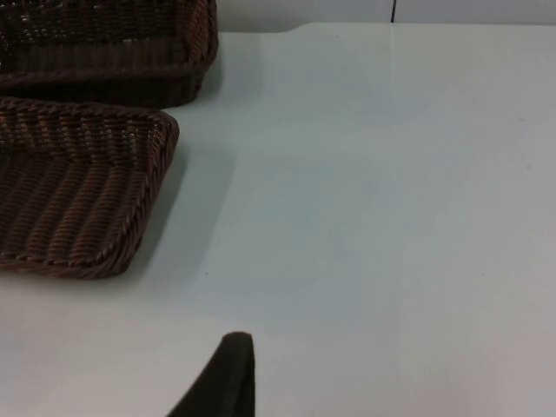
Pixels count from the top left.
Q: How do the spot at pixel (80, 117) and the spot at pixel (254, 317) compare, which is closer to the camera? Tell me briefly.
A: That would be the spot at pixel (254, 317).
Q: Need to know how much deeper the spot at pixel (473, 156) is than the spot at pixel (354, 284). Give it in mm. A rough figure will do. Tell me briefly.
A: by 96 mm
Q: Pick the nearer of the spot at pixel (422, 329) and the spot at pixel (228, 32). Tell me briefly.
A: I'd say the spot at pixel (422, 329).
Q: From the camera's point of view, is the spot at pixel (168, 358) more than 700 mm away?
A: no
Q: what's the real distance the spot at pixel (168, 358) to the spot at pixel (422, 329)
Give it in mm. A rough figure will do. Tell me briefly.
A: They're about 204 mm apart.
